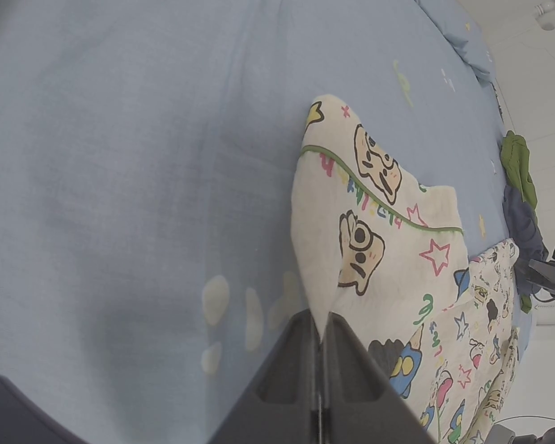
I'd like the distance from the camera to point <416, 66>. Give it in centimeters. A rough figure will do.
It's roughly 21 cm from the lens.
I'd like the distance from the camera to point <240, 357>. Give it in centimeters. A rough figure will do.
It's roughly 8 cm from the lens.
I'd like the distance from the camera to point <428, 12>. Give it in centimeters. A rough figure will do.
It's roughly 31 cm from the lens.
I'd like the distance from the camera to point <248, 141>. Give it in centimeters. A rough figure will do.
It's roughly 9 cm from the lens.
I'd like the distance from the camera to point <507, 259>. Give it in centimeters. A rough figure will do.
It's roughly 30 cm from the lens.
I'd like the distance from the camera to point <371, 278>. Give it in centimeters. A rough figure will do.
It's roughly 11 cm from the lens.
